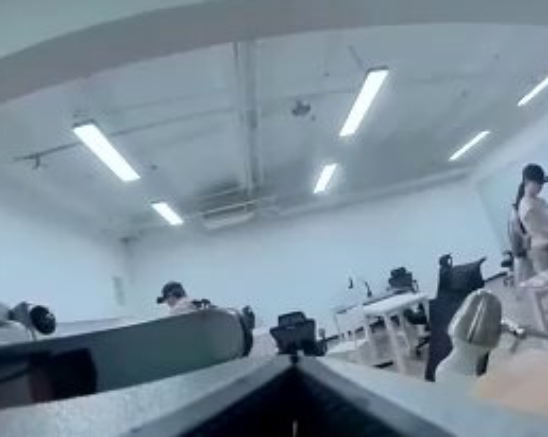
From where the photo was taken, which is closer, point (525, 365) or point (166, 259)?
point (525, 365)

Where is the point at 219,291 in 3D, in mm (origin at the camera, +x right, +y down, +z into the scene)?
(-943, 1276, 5534)

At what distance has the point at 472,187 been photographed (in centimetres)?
537.5

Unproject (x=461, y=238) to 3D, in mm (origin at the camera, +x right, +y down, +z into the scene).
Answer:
(3417, 409, 5312)

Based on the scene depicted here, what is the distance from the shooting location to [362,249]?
17.857 ft

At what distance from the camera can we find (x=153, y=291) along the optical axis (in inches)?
219.20

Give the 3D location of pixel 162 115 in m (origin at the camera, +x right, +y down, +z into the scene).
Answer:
(-1.185, -1.070, 3.208)

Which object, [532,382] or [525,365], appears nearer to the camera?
[532,382]

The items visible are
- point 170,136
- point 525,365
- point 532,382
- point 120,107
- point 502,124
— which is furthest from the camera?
point 502,124

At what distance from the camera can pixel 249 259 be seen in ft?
18.243

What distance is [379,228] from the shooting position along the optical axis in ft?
17.881

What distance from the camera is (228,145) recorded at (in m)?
4.226

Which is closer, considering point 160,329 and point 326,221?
point 160,329

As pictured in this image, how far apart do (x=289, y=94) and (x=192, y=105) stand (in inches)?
46.71

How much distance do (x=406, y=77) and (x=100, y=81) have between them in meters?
3.647

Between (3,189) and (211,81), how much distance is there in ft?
8.656

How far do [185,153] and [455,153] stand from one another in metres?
4.604

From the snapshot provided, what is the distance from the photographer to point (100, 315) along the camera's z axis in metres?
4.678

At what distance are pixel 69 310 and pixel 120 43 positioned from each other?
4189 millimetres

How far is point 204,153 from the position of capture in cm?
427.8

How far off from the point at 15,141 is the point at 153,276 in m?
3.362

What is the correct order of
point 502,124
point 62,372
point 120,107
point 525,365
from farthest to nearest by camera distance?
point 502,124 → point 120,107 → point 525,365 → point 62,372

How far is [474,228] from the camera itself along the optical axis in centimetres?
530.7
